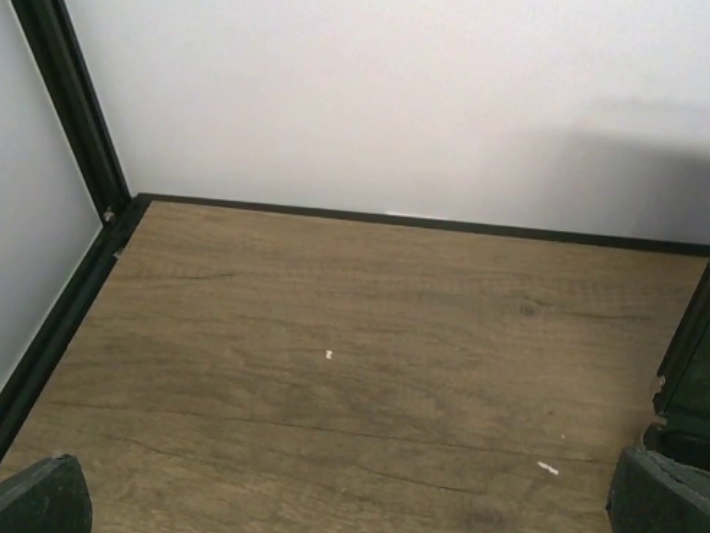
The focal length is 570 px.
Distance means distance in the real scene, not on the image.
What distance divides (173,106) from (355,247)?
8.71 inches

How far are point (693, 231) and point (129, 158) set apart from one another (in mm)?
582

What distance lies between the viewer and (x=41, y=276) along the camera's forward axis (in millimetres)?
524

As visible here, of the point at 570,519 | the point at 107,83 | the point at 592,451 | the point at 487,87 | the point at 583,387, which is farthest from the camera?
the point at 107,83

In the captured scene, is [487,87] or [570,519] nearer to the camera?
[570,519]

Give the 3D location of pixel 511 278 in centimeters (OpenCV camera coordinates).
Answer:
(14.3, 1.1, 51.7)

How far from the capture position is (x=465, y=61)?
0.476 meters

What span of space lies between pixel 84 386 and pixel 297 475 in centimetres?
18.4

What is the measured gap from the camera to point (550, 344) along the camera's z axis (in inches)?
18.35

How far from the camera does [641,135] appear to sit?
50.3 centimetres

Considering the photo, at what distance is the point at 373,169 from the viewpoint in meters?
0.564

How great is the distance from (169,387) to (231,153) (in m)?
0.252

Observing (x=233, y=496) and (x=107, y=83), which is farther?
(x=107, y=83)

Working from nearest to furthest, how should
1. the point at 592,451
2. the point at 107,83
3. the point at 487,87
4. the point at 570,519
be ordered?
1. the point at 570,519
2. the point at 592,451
3. the point at 487,87
4. the point at 107,83

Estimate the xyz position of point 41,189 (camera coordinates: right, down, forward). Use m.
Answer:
(-0.289, -0.070, 0.514)

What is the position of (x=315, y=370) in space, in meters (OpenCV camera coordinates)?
(-0.031, 0.082, 0.444)

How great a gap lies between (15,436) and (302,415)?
0.225 m

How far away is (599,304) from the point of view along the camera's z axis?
0.498 m

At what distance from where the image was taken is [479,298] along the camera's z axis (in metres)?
0.500

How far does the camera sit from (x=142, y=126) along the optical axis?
0.564 meters

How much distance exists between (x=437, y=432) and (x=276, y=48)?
1.127ft

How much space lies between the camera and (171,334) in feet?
1.531
